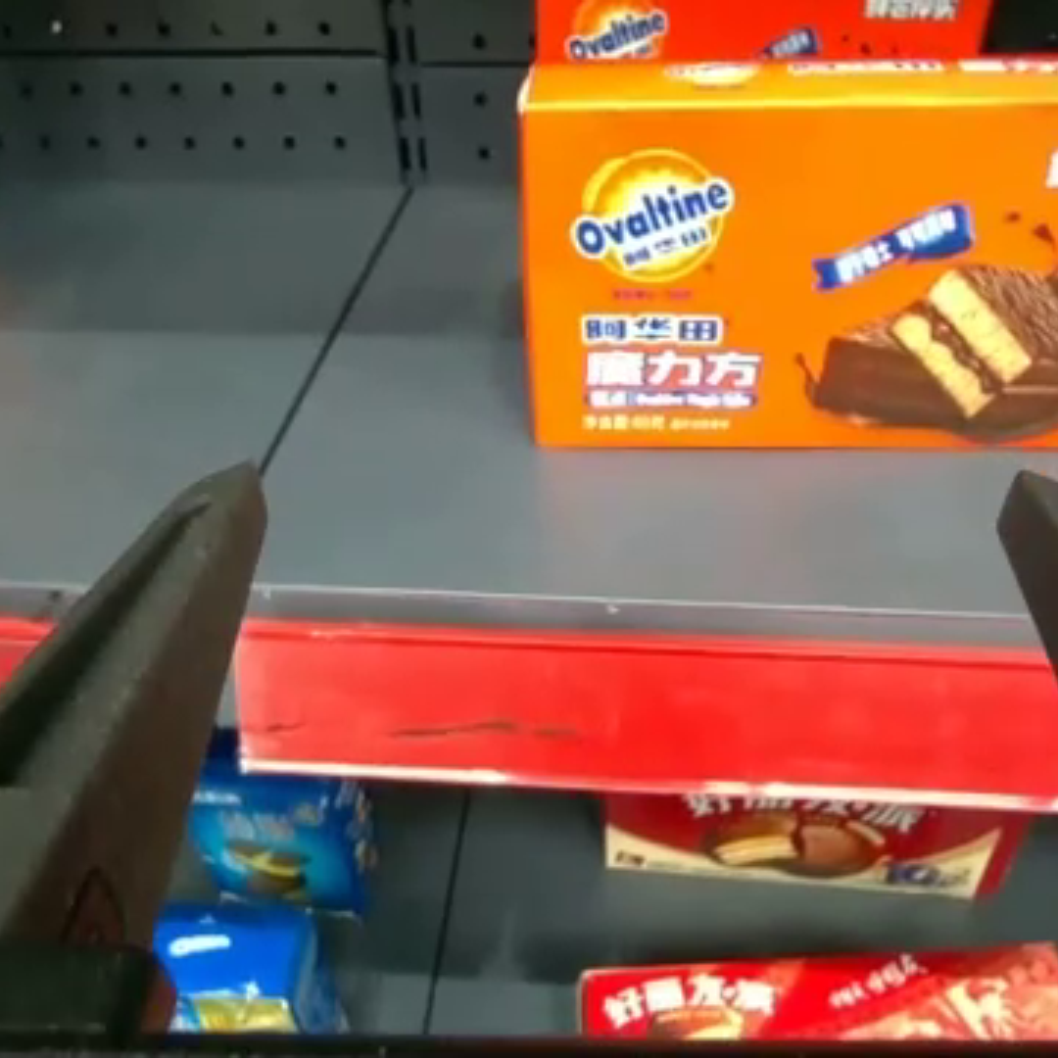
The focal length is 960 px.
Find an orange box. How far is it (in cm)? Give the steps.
Position in the image: (865, 251)
Edge pixels: (894, 63), (894, 445)
Apparent span = 445 − 63 = 382 px
Physical span ≈ 10.5 cm
Depth = focal length × physical span / apparent span = 960 × 10.5 / 382 = 26.4 cm
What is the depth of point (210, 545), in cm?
10.5
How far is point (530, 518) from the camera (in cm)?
27.2
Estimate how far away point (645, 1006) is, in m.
0.47
